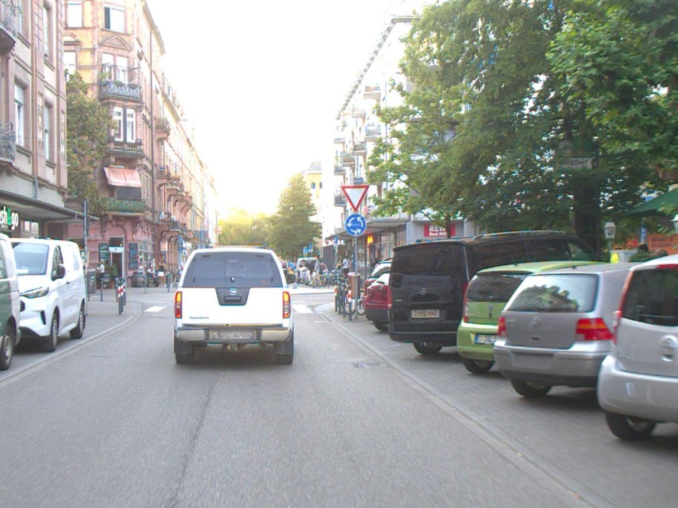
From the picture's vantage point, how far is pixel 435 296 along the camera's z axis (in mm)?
15381

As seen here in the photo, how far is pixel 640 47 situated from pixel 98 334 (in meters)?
15.0

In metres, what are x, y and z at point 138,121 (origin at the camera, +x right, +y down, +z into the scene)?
(-12.74, -8.00, 60.25)

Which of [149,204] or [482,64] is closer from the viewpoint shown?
[482,64]

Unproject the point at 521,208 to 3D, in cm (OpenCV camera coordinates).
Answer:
(566, -133, 2986)

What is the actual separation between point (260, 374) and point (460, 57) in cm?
1659

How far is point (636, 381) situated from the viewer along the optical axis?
25.8ft

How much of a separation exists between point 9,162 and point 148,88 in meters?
45.0

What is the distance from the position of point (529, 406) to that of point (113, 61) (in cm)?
5406

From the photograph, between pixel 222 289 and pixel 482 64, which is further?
pixel 482 64

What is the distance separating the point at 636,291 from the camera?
26.4ft

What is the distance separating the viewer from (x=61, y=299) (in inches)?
664

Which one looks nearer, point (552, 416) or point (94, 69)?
point (552, 416)

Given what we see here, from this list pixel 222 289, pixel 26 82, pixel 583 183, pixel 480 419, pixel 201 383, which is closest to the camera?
pixel 480 419

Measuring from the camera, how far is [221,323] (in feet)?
45.3

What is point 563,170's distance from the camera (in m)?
25.7

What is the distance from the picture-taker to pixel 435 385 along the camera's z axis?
12471 millimetres

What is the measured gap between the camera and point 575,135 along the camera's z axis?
1132 inches

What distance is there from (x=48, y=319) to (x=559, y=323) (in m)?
9.43

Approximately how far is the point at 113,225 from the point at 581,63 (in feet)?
144

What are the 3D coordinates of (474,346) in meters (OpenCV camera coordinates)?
(1.85, 1.21, 13.13)

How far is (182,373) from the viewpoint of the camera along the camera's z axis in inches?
536

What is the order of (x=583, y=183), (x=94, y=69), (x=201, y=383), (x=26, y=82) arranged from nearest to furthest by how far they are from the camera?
(x=201, y=383) → (x=583, y=183) → (x=26, y=82) → (x=94, y=69)
